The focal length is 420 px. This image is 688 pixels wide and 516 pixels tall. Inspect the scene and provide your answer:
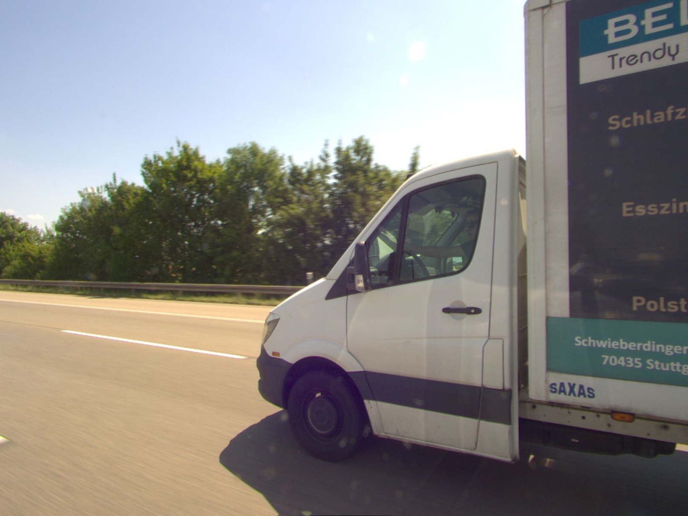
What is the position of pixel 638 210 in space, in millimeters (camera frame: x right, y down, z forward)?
(1864, -286, 2668)

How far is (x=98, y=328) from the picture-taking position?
417 inches

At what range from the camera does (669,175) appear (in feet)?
6.85

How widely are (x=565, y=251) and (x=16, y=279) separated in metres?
37.7

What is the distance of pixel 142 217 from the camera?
87.1 feet

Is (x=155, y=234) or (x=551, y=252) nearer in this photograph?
(x=551, y=252)

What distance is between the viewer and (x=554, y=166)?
2.57 metres

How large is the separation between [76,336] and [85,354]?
2.30 metres

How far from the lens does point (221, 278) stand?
23.4m

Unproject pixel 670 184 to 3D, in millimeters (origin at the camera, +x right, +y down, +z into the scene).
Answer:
(1607, -349, 2075)

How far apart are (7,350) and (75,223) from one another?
29.1 m

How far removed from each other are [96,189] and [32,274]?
998 cm

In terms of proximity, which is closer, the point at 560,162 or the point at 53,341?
the point at 560,162

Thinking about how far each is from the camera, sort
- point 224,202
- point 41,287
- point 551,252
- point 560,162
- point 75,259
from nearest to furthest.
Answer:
point 560,162 < point 551,252 < point 224,202 < point 41,287 < point 75,259

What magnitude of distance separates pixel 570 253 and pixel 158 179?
93.2 ft

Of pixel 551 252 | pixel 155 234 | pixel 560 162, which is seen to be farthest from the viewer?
pixel 155 234

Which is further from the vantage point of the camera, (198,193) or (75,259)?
(75,259)

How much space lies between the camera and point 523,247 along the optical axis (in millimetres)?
2825

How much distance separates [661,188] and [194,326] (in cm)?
1089

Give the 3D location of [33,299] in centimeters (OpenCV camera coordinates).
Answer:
(-1501, 195, 2048)

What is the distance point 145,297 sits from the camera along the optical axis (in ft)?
71.3

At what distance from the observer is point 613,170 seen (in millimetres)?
2400

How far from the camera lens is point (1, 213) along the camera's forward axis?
4078 cm
